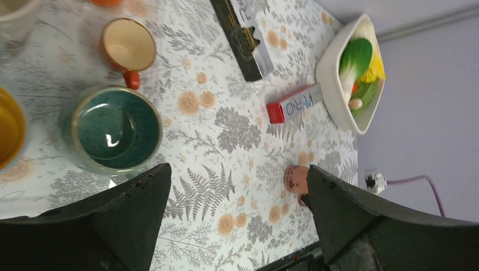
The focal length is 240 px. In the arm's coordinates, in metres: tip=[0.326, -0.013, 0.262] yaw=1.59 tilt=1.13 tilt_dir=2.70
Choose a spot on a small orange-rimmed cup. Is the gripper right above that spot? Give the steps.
Small orange-rimmed cup: at (127, 42)
Spot straight below the gripper: (120, 161)
Gap right in the image ≈ -0.007 m (measured parallel to the ground, though from here the point appears right of the landing spot)
Gap up in the image ≈ 0.145 m
Image right, in the arm's axes = (cos(yaw), sin(yaw)) = (cos(1.59), sin(1.59)) = (-0.019, 1.000)
Image up, in the arm's axes = (-sin(yaw), cos(yaw)) = (-1.000, -0.019)
Move = gap right × image right + gap up × image up = -0.007 × (-0.019, 1.000) + 0.145 × (-1.000, -0.019) = (-0.145, -0.010) m
Goal = tip + move = (0.326, -0.013) + (-0.145, -0.010) = (0.181, -0.023) m
Length of the move = √((-0.145)² + (-0.010)²) = 0.145 m
Lined up (within 0.02 m)? 0.145 ≥ 0.02, so no
